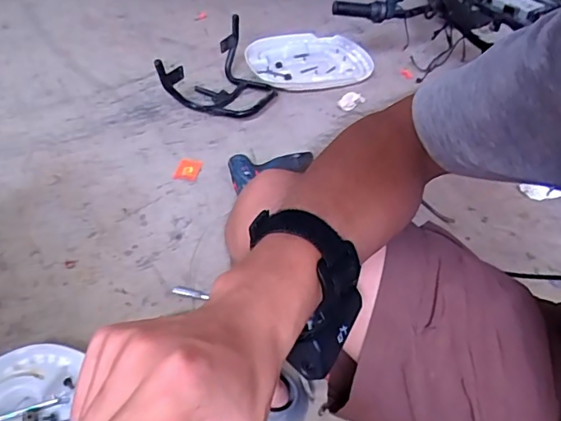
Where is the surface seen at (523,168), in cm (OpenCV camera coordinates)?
(16.5, -2.8, 33.5)

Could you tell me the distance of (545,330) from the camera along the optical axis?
40.3 centimetres

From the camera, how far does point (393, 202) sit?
1.123 ft

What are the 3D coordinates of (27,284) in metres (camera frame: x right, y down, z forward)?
(-0.446, 0.130, 0.870)

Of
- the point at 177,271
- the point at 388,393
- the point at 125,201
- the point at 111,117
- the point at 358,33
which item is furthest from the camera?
the point at 358,33

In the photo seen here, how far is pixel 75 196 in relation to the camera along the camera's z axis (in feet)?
3.41

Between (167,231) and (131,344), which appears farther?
(167,231)

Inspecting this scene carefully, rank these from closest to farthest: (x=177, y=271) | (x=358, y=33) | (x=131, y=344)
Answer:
(x=131, y=344) < (x=177, y=271) < (x=358, y=33)

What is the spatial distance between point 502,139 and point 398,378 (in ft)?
0.68

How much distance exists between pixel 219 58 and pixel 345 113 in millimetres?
466

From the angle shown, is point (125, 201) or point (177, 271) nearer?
point (177, 271)

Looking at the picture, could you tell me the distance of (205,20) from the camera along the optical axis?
1763 millimetres

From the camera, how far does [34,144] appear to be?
1150 mm

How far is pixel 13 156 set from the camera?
3.646 ft

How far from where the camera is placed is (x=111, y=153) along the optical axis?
1.14 meters

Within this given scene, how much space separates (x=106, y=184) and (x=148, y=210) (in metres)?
0.13

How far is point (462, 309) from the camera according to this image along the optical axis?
1.259ft

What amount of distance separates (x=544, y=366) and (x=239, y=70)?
1265mm

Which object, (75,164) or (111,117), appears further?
(111,117)

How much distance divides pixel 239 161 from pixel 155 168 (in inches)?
7.88

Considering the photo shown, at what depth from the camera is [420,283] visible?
38.7 cm

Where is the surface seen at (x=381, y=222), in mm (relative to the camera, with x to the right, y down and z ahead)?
(69, 8, 336)

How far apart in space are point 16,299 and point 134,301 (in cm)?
19.9
